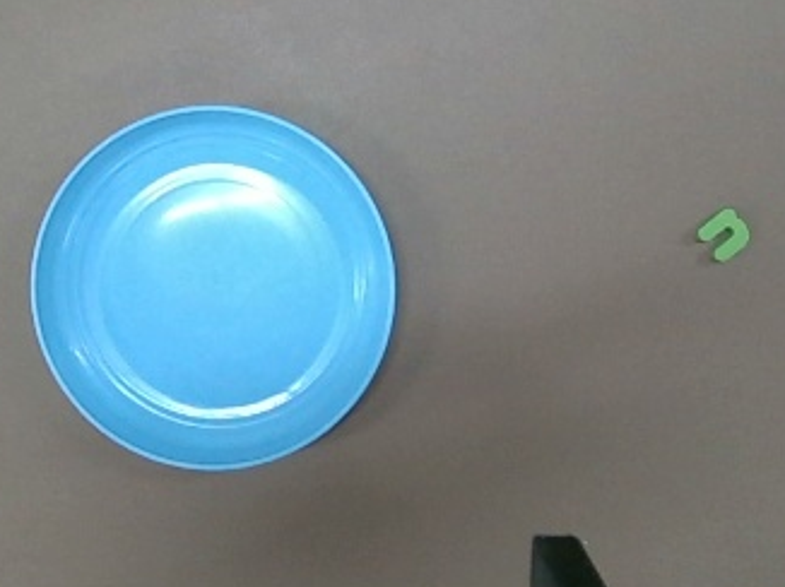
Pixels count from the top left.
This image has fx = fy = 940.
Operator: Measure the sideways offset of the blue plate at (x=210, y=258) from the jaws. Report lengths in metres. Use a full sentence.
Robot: The TCP must translate sideways to align with the blue plate at (x=210, y=258), by 0.050 m left.
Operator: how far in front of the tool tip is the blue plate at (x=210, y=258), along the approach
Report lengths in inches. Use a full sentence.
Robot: Measured along the approach axis, the fingertips are short of the blue plate at (x=210, y=258) by 14.1 in.
